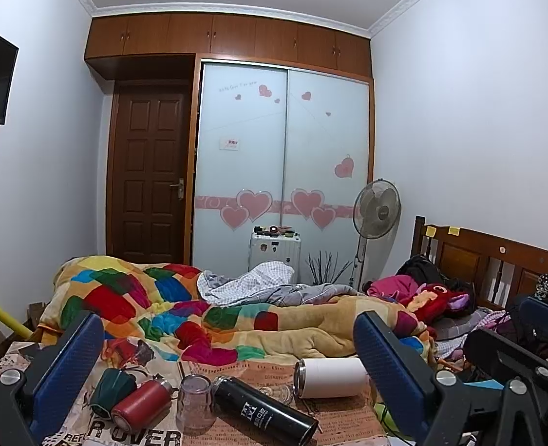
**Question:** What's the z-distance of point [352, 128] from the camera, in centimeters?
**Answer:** ~251.3 centimeters

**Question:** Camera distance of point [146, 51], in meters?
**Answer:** ~2.057 meters

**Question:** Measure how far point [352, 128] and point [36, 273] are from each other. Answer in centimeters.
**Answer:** ~275.6 centimeters

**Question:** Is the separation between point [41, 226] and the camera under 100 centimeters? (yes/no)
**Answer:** no

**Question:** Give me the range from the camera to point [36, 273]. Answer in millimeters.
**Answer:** ~1527 millimeters

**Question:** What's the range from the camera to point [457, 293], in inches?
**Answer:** ~45.4 inches

